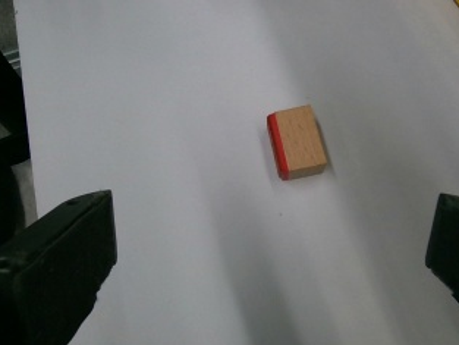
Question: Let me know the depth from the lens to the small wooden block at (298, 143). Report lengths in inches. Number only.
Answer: 6.6

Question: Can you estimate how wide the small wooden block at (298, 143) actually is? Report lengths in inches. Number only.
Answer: 1.0

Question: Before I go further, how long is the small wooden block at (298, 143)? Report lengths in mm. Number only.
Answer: 38

